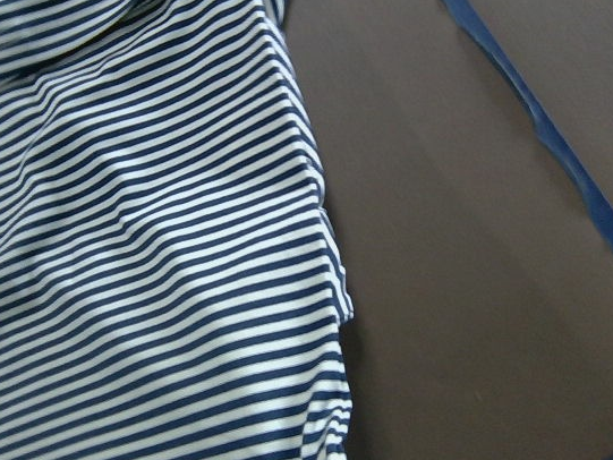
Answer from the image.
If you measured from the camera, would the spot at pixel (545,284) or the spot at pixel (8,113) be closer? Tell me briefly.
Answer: Pretty sure it's the spot at pixel (545,284).
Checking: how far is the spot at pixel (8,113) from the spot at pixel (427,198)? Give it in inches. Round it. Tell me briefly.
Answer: ~9 inches
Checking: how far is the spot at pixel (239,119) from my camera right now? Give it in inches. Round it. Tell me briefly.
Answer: Close to 10 inches.
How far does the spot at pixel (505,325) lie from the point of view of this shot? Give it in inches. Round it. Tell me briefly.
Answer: It's roughly 9 inches from the lens.
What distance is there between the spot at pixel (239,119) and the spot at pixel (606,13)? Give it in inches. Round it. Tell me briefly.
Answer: Straight line: 7 inches.
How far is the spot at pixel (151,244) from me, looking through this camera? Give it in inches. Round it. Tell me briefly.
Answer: 10 inches from the camera.
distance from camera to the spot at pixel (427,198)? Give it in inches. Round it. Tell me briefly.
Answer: The spot at pixel (427,198) sits about 10 inches away.
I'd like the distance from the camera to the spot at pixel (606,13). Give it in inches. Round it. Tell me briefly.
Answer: I'd estimate 9 inches.
